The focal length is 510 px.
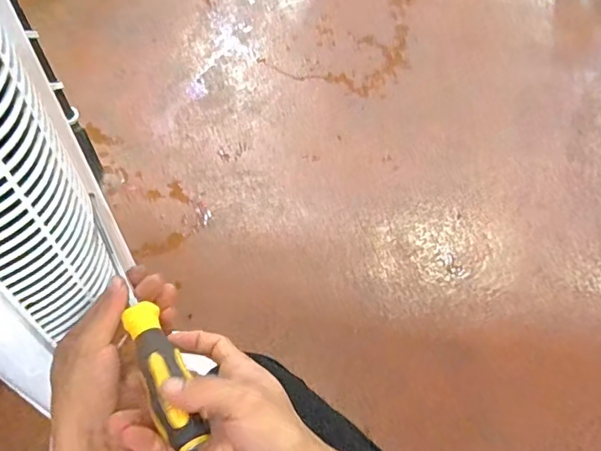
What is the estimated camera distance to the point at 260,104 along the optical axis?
136.9 cm

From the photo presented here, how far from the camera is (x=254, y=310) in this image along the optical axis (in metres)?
0.995

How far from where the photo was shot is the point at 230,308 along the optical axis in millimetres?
988

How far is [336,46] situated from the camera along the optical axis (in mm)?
1513

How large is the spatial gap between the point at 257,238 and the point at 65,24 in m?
0.954

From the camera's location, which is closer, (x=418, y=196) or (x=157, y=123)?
(x=418, y=196)

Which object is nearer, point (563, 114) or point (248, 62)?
point (563, 114)

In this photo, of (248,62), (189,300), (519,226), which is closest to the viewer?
(189,300)

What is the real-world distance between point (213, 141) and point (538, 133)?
801 mm

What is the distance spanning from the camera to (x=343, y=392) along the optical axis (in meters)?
0.930

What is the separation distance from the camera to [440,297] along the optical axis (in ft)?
3.386

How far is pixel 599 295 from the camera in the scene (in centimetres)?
103.5

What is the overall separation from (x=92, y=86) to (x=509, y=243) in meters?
1.109

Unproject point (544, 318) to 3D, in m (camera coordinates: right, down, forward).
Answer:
(0.468, 0.179, 1.007)

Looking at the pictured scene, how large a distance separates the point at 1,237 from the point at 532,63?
56.72 inches

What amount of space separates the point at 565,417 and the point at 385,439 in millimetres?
309

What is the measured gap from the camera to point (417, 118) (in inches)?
52.39

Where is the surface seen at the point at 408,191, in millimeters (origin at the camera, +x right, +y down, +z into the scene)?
(249, -80, 1195)

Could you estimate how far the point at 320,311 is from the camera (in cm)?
101.4

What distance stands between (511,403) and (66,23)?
1.528 m

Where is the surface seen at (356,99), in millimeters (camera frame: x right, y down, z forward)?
(151, -341, 1380)

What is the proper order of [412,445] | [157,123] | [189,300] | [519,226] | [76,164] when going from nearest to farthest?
1. [76,164]
2. [412,445]
3. [189,300]
4. [519,226]
5. [157,123]

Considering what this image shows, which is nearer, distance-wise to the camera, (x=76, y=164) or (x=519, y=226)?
(x=76, y=164)
